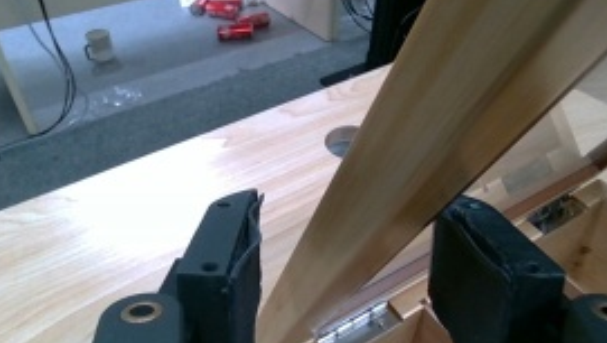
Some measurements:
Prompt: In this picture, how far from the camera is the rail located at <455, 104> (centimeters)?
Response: Roughly 6 cm.

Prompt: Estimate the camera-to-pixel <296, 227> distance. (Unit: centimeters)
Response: About 35 cm.

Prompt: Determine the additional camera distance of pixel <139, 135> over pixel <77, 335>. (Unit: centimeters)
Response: Close to 124 cm.

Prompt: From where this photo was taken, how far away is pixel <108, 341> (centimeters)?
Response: Around 6 cm.

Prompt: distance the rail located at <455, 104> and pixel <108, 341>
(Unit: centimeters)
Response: My estimate is 5 cm.

